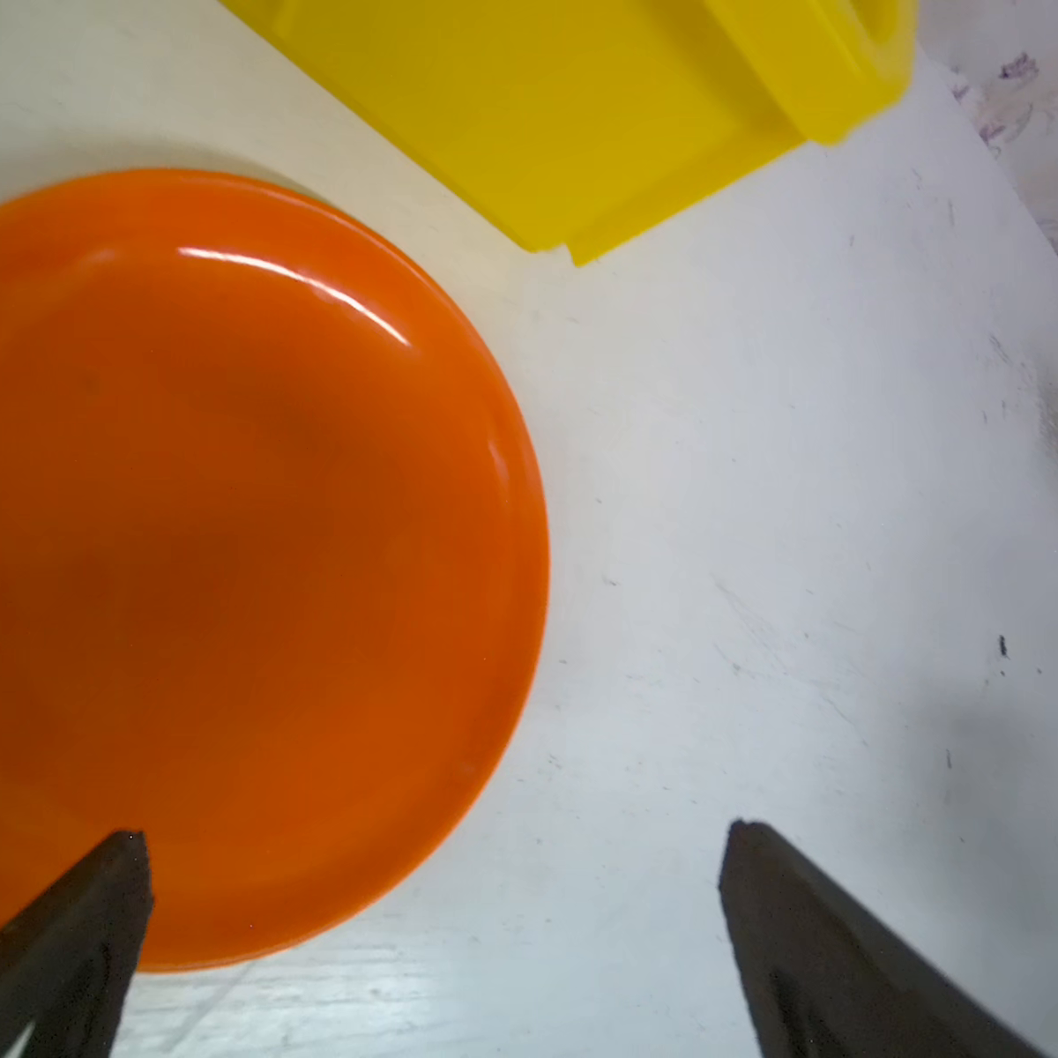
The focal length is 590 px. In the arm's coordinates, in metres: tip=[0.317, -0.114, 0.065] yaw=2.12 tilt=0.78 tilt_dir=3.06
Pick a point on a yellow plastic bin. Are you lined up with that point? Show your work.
Yellow plastic bin: pixel (585, 115)
Where the gripper would land if it went straight down: (319, 781)
Offset right in the picture: about 0.044 m
Offset up in the picture: about 0.144 m
Picture right, in the arm's axes = (cos(yaw), sin(yaw)) = (cos(2.12), sin(2.12)) = (-0.522, 0.853)
Picture up, in the arm's axes = (-sin(yaw), cos(yaw)) = (-0.853, -0.522)
Move = offset right * picture right + offset up * picture up = 0.044 * (-0.522, 0.853) + 0.144 * (-0.853, -0.522) = (-0.146, -0.038) m
New position = tip + move = (0.317, -0.114) + (-0.146, -0.038) = (0.171, -0.152) m
Length of the move = sqrt((-0.146)^2 + (-0.038)^2) = 0.151 m
Lined up (within 0.02 m)? 0.151 >= 0.02, so no
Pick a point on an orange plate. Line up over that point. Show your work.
Orange plate: pixel (162, 516)
Where the gripper would land if it went straight down: (319, 781)
Offset right in the picture: about -0.037 m
Offset up in the picture: about 0.057 m
Picture right, in the arm's axes = (cos(yaw), sin(yaw)) = (cos(2.12), sin(2.12)) = (-0.522, 0.853)
Picture up, in the arm's axes = (-sin(yaw), cos(yaw)) = (-0.853, -0.522)
Move = offset right * picture right + offset up * picture up = -0.037 * (-0.522, 0.853) + 0.057 * (-0.853, -0.522) = (-0.029, -0.061) m
New position = tip + move = (0.317, -0.114) + (-0.029, -0.061) = (0.288, -0.175) m
Length of the move = sqrt((-0.029)^2 + (-0.061)^2) = 0.068 m
Lined up already (within 0.02 m)? 0.068 >= 0.02, so no
